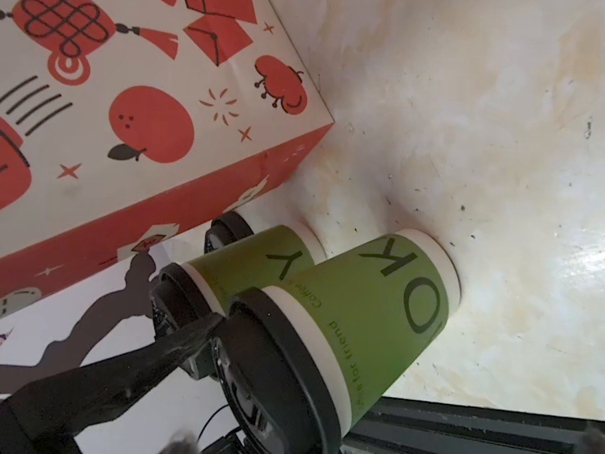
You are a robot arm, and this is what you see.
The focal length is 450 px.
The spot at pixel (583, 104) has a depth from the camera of 15.8 cm.
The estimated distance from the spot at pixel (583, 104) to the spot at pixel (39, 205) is 22.8 cm.
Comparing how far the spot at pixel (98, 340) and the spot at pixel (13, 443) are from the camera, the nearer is the spot at pixel (13, 443).
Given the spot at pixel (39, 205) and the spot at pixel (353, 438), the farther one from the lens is the spot at pixel (353, 438).
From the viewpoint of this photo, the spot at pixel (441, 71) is 20.8 cm away.
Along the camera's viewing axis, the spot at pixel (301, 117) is 28.2 cm out.
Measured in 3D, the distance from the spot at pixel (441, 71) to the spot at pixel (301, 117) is 10.0 cm.
